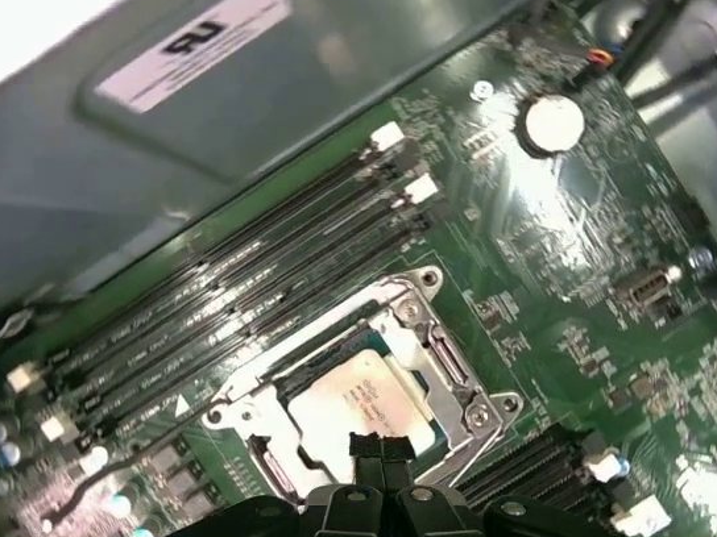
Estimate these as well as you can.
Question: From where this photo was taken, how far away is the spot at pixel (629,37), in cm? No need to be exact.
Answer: 20

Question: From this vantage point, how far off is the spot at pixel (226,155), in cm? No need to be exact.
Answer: 14

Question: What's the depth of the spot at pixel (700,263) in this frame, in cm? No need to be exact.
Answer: 19

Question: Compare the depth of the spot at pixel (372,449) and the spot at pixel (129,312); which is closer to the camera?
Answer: spot at pixel (372,449)

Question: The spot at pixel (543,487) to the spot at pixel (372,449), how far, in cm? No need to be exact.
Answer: 8

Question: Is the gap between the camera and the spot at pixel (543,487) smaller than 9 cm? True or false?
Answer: False.

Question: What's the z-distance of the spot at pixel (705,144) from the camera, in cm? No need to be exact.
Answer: 20

